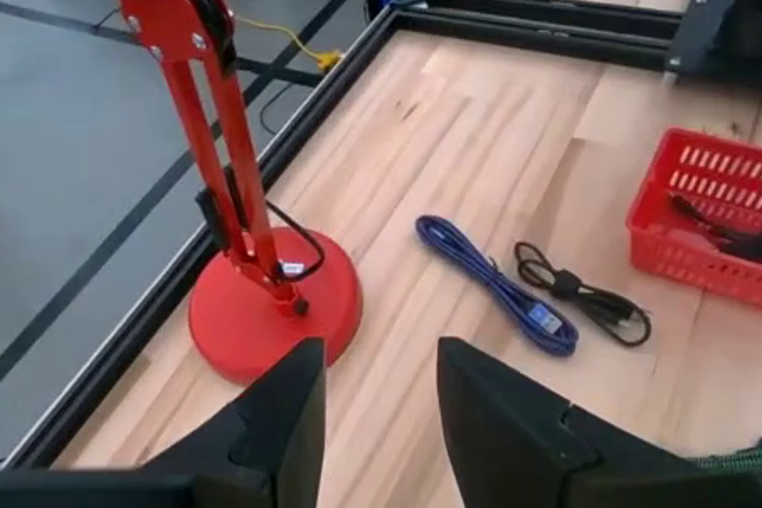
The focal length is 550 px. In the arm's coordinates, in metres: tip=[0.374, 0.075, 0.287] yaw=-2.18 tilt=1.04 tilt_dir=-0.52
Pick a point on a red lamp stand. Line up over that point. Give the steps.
Red lamp stand: at (273, 306)
Going straight down, the gripper lands: below the picture
Offset right in the picture ≈ -0.103 m
Offset up in the picture ≈ 0.203 m
Picture right, in the arm's axes = (cos(yaw), sin(yaw)) = (cos(-2.18), sin(-2.18)) = (-0.572, -0.820)
Picture up, in the arm's axes = (-sin(yaw), cos(yaw)) = (0.820, -0.572)
Move = offset right × picture right + offset up × picture up = -0.103 × (-0.572, -0.820) + 0.203 × (0.820, -0.572) = (0.225, -0.032) m
New position = tip + move = (0.374, 0.075) + (0.225, -0.032) = (0.599, 0.043) m
Length of the move = √(0.225² + (-0.032)²) = 0.227 m
Lined up to begin with (within 0.02 m)? 0.227 ≥ 0.02, so no
